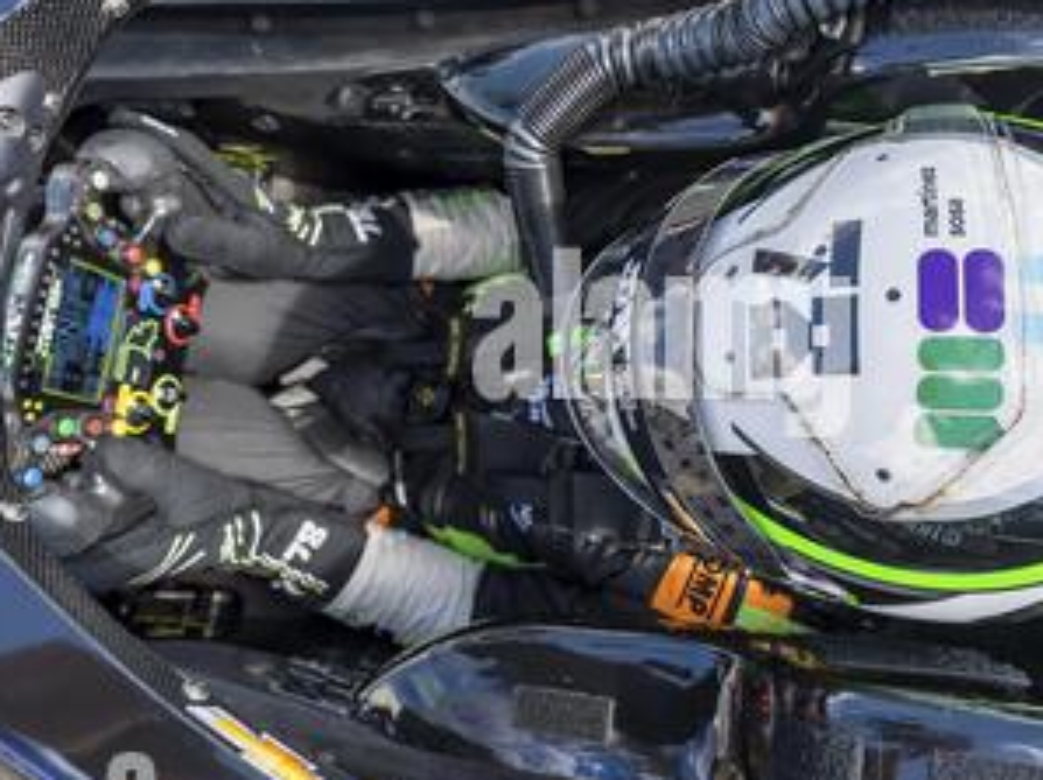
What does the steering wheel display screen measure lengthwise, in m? 0.08
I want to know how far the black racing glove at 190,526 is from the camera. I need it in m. 1.28
